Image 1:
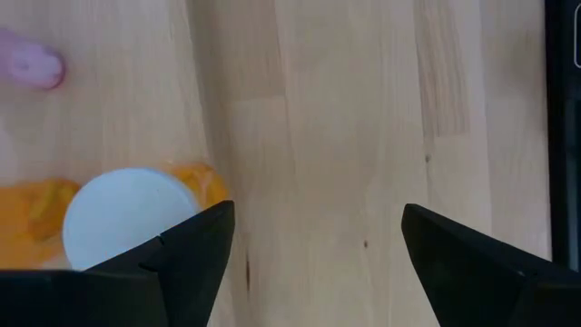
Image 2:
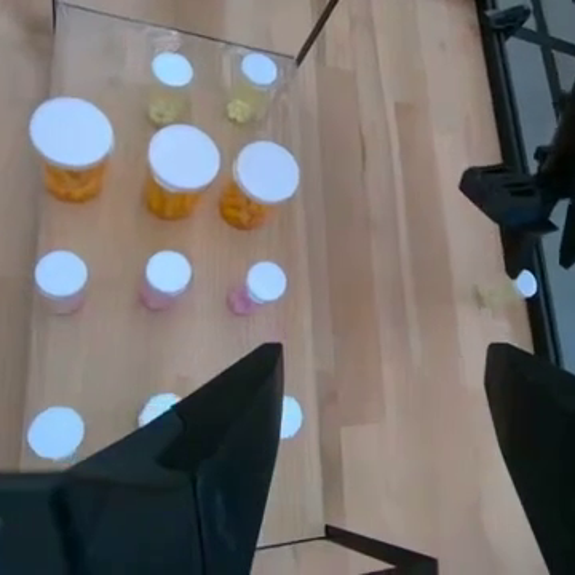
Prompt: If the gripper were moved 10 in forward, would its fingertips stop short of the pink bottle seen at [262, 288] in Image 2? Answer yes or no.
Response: no

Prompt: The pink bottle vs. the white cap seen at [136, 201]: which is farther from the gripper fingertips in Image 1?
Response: the pink bottle

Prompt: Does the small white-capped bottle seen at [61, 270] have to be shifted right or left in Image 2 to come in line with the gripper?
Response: right

